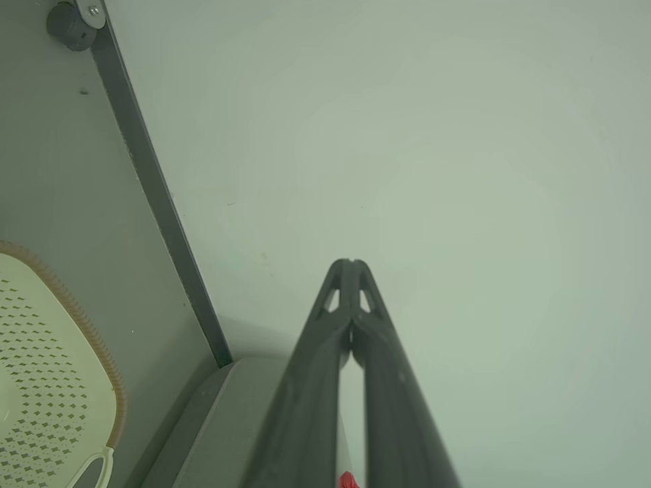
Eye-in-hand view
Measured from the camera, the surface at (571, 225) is 56.3 centimetres away.
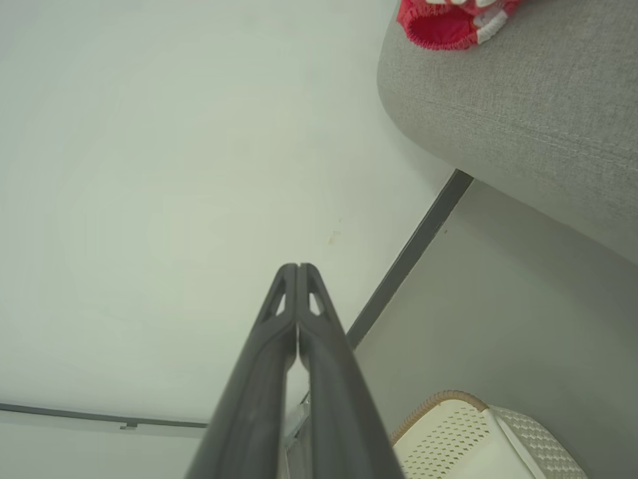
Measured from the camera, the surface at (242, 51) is 48.1 centimetres away.
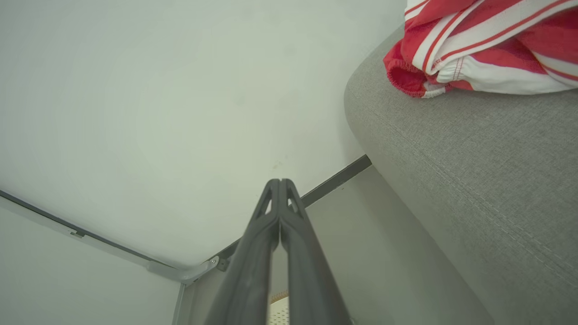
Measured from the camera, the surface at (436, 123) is 24.3 centimetres away.
